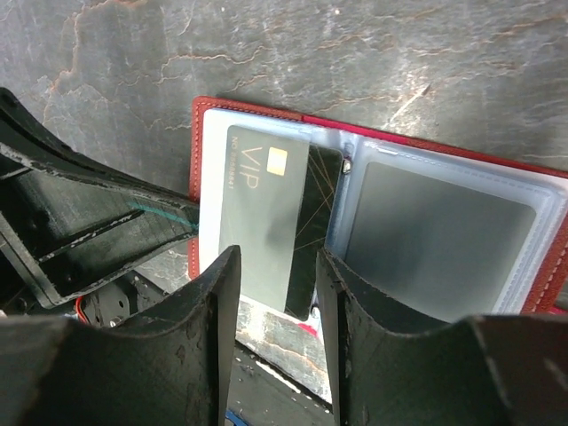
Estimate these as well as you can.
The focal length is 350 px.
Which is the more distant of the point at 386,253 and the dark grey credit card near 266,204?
The dark grey credit card near 266,204
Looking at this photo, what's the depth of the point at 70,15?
Approx. 22.8 cm
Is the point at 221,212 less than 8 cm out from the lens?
No
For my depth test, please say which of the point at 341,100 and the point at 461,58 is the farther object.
The point at 341,100
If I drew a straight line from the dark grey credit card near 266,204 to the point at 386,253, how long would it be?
Approx. 5.6 cm
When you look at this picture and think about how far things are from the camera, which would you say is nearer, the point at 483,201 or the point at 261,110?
The point at 483,201
